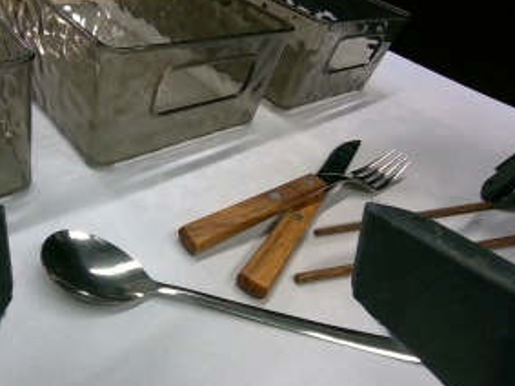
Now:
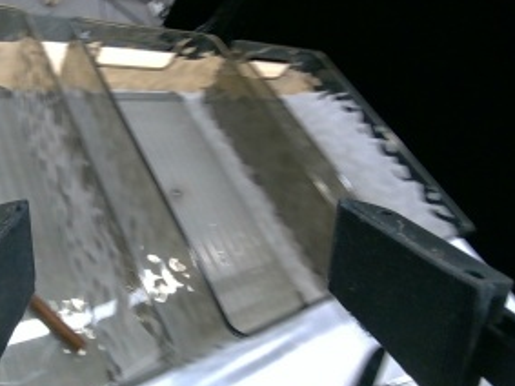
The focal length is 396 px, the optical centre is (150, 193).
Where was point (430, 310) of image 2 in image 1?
on the gripper
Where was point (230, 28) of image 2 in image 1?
hidden
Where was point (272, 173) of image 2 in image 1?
[184, 16]
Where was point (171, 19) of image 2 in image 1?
hidden
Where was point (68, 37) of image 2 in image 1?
out of view
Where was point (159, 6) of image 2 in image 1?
hidden
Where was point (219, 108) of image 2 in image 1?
out of view
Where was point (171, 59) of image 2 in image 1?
out of view
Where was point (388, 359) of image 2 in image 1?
[361, 152]
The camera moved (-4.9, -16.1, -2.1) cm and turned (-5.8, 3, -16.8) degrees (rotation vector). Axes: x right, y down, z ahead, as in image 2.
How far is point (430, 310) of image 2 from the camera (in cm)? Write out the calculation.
In image 1: it moves with the camera, so can't triangulate
Depth ≈ 6.9 cm
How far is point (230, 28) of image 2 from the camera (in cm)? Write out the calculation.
In image 1: hidden, so can't triangulate
Depth ≈ 138.5 cm
